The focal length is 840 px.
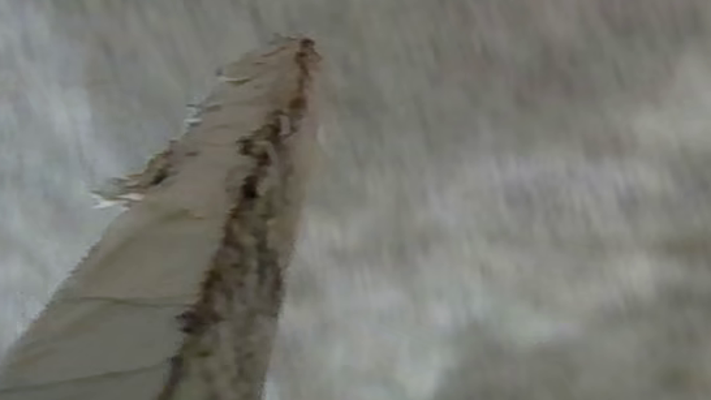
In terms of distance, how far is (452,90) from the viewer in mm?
228

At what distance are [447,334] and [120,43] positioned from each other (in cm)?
15.4

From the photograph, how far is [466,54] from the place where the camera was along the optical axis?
217 millimetres

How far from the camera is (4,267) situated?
347 mm

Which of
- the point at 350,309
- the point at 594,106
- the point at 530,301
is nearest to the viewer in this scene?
the point at 594,106

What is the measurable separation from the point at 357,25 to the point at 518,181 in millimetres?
69

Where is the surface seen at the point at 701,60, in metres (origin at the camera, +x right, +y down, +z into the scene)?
(0.087, -0.035, 0.199)

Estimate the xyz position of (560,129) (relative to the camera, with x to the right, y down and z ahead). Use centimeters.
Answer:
(5.7, -2.0, 22.9)

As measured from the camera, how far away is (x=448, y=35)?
8.44 inches

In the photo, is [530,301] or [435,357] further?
[435,357]

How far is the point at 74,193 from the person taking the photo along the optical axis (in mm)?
301

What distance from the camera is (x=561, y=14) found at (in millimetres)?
201

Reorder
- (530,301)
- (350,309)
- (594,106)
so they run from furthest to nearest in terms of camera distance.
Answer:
1. (350,309)
2. (530,301)
3. (594,106)

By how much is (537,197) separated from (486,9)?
0.227ft

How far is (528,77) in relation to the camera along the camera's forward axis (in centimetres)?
21.8

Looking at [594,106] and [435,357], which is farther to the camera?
[435,357]

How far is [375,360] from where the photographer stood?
342mm

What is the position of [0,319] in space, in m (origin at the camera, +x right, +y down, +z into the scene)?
(-0.141, 0.047, 0.380)

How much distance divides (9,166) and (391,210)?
0.126 metres

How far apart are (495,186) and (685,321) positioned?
0.295 feet

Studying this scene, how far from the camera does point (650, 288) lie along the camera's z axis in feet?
0.888
